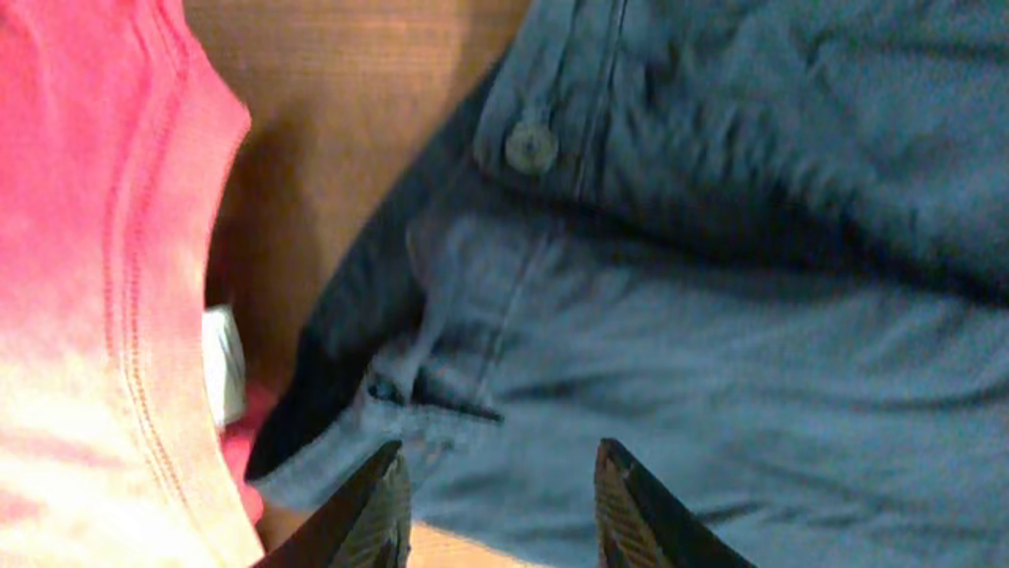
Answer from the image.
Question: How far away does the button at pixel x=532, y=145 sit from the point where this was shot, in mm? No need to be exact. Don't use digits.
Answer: one hundred eighty-three millimetres

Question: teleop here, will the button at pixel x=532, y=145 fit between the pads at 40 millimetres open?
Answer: yes

